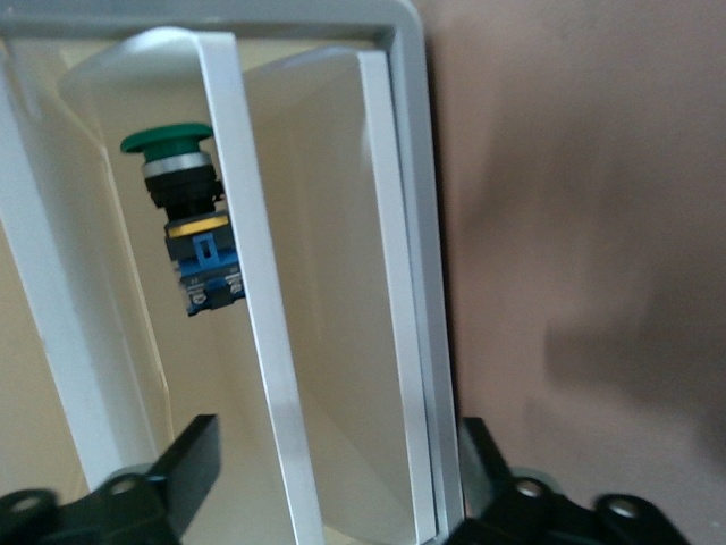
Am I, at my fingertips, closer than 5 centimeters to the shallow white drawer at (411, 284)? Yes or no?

no

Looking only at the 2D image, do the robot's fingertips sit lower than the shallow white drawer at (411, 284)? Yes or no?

yes

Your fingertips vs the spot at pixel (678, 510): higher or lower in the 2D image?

higher

